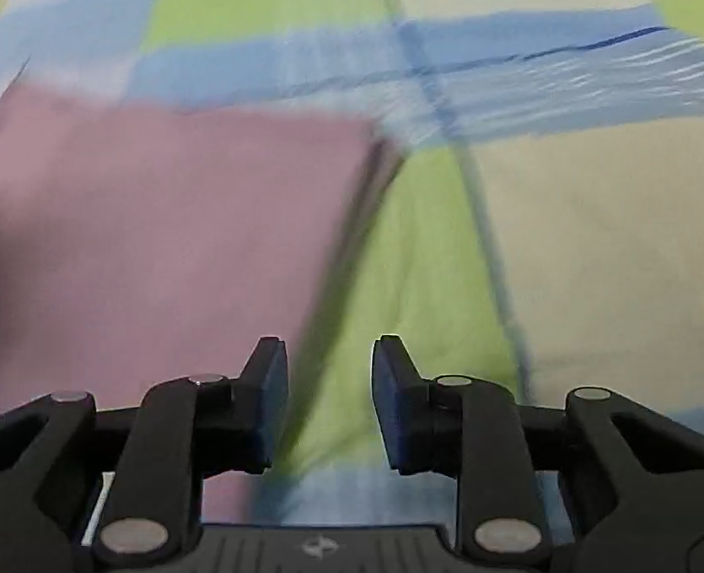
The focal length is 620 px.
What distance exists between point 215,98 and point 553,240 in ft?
0.665

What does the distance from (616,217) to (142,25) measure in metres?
0.353

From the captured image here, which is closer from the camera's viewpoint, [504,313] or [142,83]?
[504,313]

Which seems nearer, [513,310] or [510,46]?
[513,310]

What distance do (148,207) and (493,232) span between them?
162 mm

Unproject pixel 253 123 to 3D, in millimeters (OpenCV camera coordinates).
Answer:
(-50, -82, 311)

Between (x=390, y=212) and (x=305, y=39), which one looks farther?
(x=305, y=39)

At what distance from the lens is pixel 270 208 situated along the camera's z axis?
28.0cm

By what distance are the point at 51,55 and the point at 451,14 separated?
0.295 m

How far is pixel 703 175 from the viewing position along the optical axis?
0.857 feet

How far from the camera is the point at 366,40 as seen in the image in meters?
0.353

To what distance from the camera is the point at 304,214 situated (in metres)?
0.274

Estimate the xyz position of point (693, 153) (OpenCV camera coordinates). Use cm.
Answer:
(16.6, -6.0, 26.9)

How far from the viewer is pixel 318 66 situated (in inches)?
13.54

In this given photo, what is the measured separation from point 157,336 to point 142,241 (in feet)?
0.177

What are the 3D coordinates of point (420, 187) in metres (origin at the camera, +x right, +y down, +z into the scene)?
(0.030, -0.043, 0.275)

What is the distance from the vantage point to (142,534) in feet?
0.194

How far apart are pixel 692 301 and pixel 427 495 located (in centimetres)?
12.8

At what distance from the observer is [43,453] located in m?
0.070

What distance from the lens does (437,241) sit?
0.844 feet

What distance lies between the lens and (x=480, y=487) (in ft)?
0.227
